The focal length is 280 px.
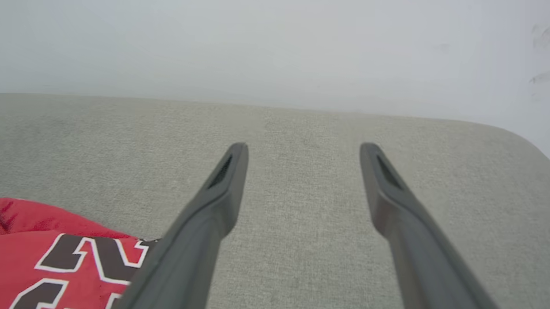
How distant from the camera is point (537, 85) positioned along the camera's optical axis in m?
0.497

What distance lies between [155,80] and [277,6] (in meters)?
0.330

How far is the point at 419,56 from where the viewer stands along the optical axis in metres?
0.510

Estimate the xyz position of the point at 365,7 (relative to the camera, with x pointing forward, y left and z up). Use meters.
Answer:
(0.477, -0.163, 0.265)

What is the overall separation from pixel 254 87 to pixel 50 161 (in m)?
0.376

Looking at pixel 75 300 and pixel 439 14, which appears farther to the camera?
pixel 439 14

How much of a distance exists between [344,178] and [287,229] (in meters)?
0.093

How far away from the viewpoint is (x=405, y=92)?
559 millimetres

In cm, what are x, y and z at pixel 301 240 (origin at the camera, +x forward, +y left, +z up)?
(25.7, -2.4, -7.7)

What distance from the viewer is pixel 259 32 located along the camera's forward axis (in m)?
0.542

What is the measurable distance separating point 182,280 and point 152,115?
426mm

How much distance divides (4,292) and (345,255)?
23.8cm

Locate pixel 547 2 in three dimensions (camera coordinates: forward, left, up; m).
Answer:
(0.413, -0.467, 0.260)

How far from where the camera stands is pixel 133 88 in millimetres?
682

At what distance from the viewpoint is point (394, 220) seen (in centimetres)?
7.7

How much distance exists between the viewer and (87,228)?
259mm

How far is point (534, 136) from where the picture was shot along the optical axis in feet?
1.834

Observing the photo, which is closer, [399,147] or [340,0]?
[399,147]

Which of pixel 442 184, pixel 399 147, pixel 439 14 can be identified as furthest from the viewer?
pixel 439 14

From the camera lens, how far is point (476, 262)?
0.235m

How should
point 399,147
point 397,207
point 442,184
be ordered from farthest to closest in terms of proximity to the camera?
point 399,147, point 442,184, point 397,207

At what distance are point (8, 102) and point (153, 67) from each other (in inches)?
10.09
